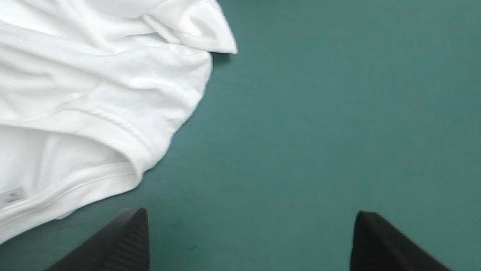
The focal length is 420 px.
- Ignoring left-right and up-down, how far ahead of the fingers along the gripper's pointing direction is the T-shirt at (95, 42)?
- 10.3 in
- how far left-right is the T-shirt relative to the hand
- left: 5.2 in
